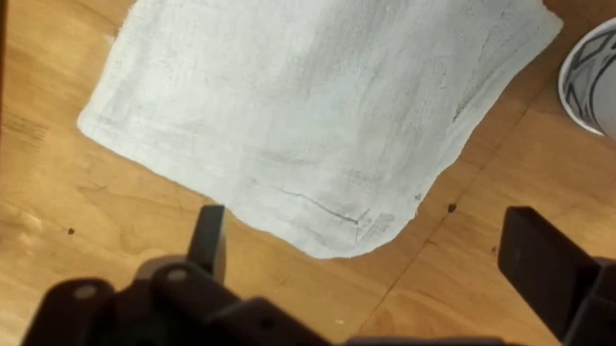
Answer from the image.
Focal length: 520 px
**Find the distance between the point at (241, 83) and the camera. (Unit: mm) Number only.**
316

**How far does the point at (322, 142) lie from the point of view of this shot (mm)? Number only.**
332

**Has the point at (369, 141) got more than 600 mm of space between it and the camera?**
No

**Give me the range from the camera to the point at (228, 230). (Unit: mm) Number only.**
366

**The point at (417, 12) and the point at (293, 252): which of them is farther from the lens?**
point at (293, 252)

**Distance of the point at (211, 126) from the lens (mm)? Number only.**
328

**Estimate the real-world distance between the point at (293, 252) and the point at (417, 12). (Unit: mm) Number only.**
182

